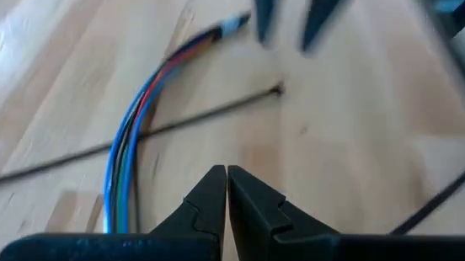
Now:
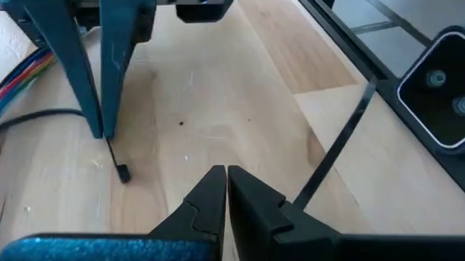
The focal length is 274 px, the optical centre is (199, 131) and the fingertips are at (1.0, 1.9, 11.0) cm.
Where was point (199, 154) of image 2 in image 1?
[314, 164]
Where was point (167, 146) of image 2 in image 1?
[288, 147]
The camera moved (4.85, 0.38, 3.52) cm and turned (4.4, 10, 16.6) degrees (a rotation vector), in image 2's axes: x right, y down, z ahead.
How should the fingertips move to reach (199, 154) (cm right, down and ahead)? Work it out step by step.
Match in image 1: (314, 164)
Lens distortion: small
With the camera's turn undone = (314, 164) rotated by (-4.4, -10, -16.6) degrees = (270, 157)
Shift in x = 270 - 199 = 71 px
Pixels from centre = 270 - 199 = 71 px
Depth = (focal length * move right - pixels from centre * move ahead) / shift = (274 * 4.85 - 71 * 3.52) / 71 = (1328.9 - 249.92) / 71 = 1078.98 / 71 = 15.2 cm
Right of the camera = (x - centre x) * depth / focal length = (199 - 199) * 15.2 / 274 = 0.0 cm
Down from the camera = (y - centre y) * depth / focal length = (154 - 131) * 15.2 / 274 = 1.3 cm
From the fingertips = (right, down, depth) - fingertips = (0.0, 1.3, 15.2) - (1.0, 1.9, 11.0) = (-1.0, -0.6, 4.2) cm
If I closed now, would that point be between the fingertips? no
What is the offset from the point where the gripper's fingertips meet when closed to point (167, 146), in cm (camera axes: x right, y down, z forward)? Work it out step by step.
Match in image 1: (288, 147)
Lens distortion: small
With the camera's turn undone = (288, 147) rotated by (-4.4, -10, -16.6) degrees = (242, 148)
Shift in x = 242 - 167 = 75 px
Pixels from centre = 242 - 199 = 43 px
Depth = (focal length * move right - pixels from centre * move ahead) / shift = (274 * 4.85 - 43 * 3.52) / 75 = (1328.9 - 151.36) / 75 = 1177.54 / 75 = 15.7 cm
Right of the camera = (x - centre x) * depth / focal length = (167 - 199) * 15.7 / 274 = -1.8 cm
Down from the camera = (y - centre y) * depth / focal length = (146 - 131) * 15.7 / 274 = 0.9 cm
From the fingertips = (right, down, depth) - fingertips = (-1.8, 0.9, 15.7) - (1.0, 1.9, 11.0) = (-2.8, -1.0, 4.7) cm
If I closed now, would that point be between the fingertips? no
